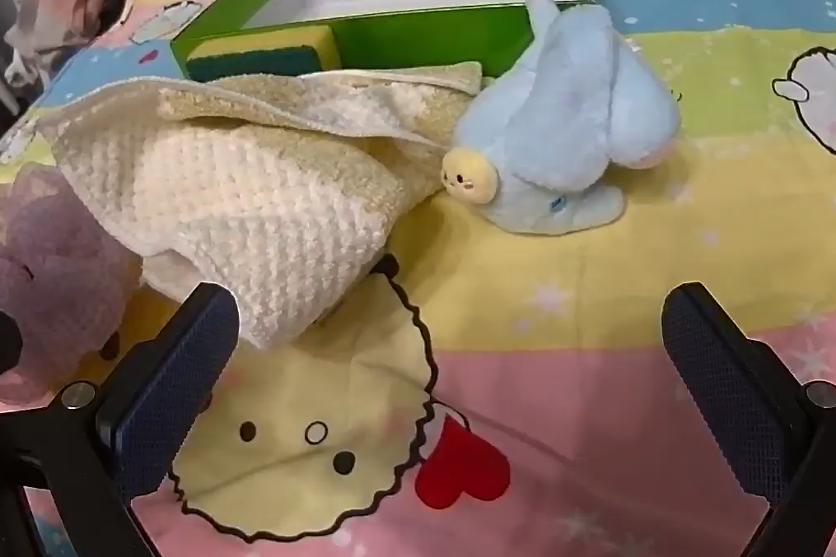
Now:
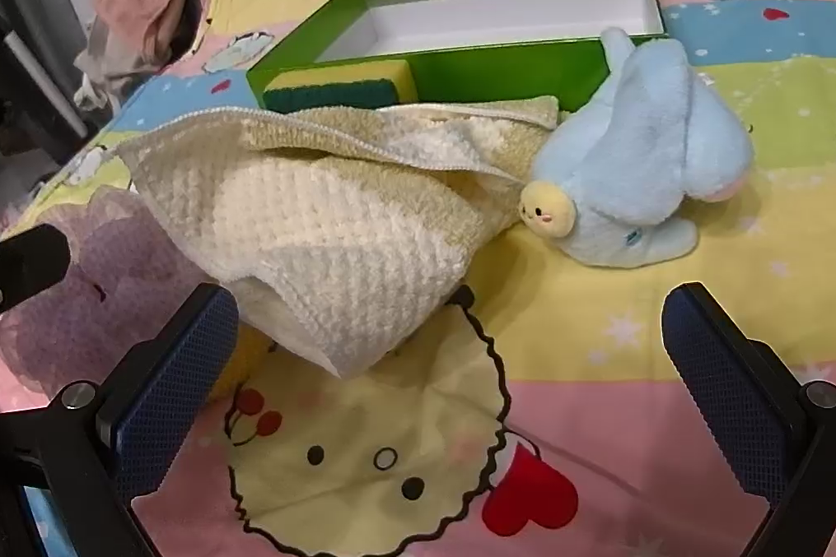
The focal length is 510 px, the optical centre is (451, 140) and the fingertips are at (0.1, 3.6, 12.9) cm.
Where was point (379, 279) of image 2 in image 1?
[298, 249]
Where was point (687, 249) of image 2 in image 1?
[613, 216]
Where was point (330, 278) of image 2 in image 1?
[248, 249]
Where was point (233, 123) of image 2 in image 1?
[151, 92]
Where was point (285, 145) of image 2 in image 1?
[203, 114]
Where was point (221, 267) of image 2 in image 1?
[142, 241]
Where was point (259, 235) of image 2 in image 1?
[177, 207]
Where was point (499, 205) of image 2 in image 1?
[422, 171]
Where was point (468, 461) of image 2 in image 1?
[397, 433]
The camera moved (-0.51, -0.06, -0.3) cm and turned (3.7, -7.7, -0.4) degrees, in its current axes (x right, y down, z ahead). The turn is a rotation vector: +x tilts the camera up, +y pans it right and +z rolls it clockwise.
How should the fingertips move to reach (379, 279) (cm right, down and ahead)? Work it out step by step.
In image 1: (298, 249)
Lens distortion: too large to triangulate
Depth ≈ 16.2 cm
Right of the camera ≈ -2.4 cm
Down from the camera ≈ 4.6 cm
Offset = (right, down, depth) - fingertips = (-2.4, 4.6, 16.2) - (0.1, 3.6, 12.9) = (-2.5, 1.0, 3.3) cm
Between the fingers? no
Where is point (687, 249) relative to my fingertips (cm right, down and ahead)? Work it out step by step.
In image 1: (613, 216)
Lens distortion: too large to triangulate
Depth ≈ 21.7 cm
Right of the camera ≈ 11.1 cm
Down from the camera ≈ 5.1 cm
Offset = (right, down, depth) - fingertips = (11.1, 5.1, 21.7) - (0.1, 3.6, 12.9) = (11.0, 1.5, 8.8) cm
Between the fingers? no
